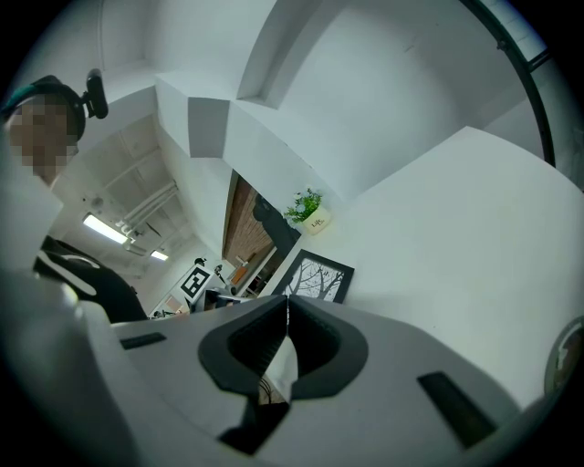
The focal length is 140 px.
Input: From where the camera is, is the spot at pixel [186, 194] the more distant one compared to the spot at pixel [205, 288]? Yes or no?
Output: Yes.
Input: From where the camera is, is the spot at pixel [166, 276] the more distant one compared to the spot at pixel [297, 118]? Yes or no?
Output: Yes.
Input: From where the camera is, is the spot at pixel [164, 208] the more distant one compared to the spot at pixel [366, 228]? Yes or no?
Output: Yes.
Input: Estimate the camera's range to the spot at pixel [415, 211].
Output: Approximately 21 centimetres.
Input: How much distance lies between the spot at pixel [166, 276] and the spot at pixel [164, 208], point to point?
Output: Approximately 278 centimetres.
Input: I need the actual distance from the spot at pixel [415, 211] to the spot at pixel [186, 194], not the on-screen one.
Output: Approximately 300 centimetres.
